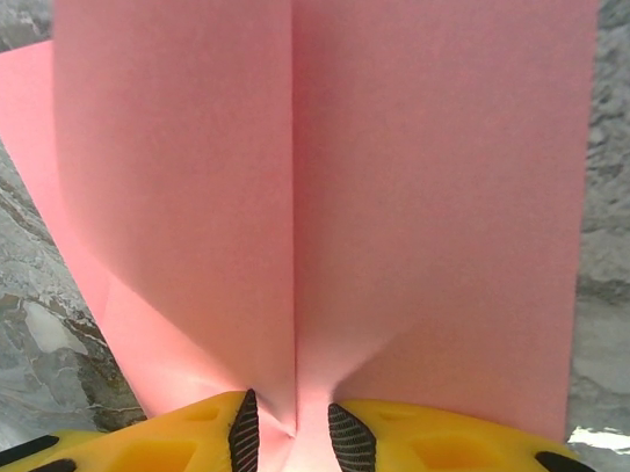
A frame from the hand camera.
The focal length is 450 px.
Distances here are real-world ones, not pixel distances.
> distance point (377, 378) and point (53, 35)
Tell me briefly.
roughly 8.1 cm
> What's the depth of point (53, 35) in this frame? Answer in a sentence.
It's about 7.3 cm away.
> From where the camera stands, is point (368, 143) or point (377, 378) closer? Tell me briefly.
Point (368, 143), it seems.
